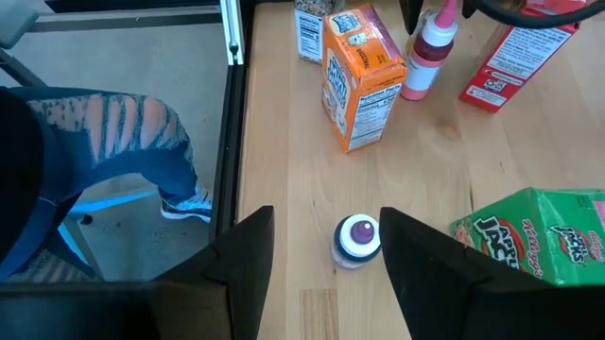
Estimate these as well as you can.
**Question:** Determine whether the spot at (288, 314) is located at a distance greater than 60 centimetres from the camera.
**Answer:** No.

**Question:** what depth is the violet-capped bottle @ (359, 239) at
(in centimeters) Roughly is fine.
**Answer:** Approx. 20 centimetres.

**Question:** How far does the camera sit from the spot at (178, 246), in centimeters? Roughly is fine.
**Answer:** Approx. 110 centimetres.

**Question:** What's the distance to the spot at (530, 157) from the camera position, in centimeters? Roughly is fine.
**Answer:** Approx. 32 centimetres.

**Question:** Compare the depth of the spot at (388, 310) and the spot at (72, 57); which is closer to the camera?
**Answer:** The spot at (388, 310).

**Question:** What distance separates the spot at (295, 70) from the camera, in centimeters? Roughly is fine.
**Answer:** Approx. 38 centimetres.

